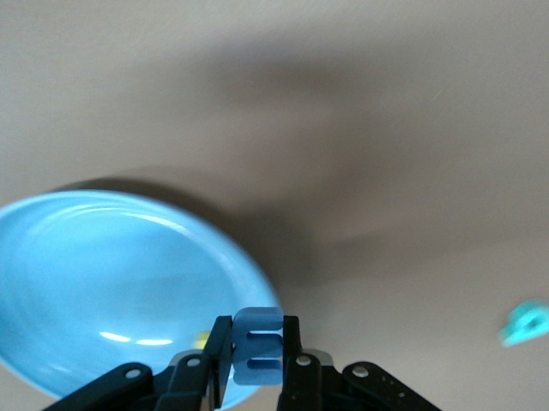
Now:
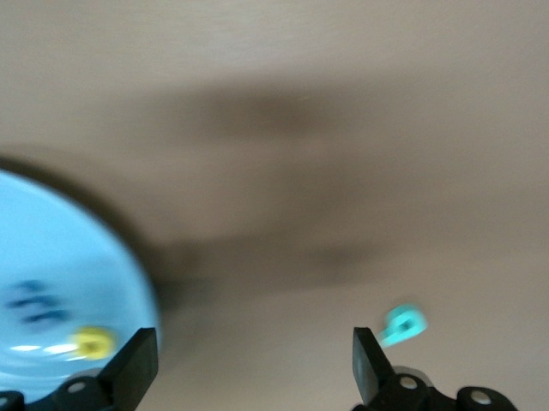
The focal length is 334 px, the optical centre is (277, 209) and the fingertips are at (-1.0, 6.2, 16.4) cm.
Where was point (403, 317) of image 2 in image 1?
[531, 313]
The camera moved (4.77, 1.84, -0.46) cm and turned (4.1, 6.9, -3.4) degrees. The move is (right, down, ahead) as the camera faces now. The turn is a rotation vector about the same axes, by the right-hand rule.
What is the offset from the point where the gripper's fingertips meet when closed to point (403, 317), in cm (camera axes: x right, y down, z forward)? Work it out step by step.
In image 1: (531, 313)
Lens distortion: small
Without the rotation = (531, 313) rotated by (-4.1, -6.9, 3.4) degrees = (471, 344)
Parallax in x = 471 - 403 = 68 px
Pixels from centre = 471 - 277 = 194 px
Depth = (focal length * move right - pixels from centre * move ahead) / parallax = (334 * 4.77 - 194 * (-0.46)) / 68 = (1593.18 - (-89.24)) / 68 = 1682.42 / 68 = 24.7 cm
Right of the camera = (x - centre x) * depth / focal length = (403 - 277) * 24.7 / 334 = 9.3 cm
Down from the camera = (y - centre y) * depth / focal length = (317 - 209) * 24.7 / 334 = 8.0 cm
Offset = (right, down, depth) - fingertips = (9.3, 8.0, 24.7) - (-1.0, 6.2, 16.4) = (10.3, 1.8, 8.3) cm
Between the fingers? no
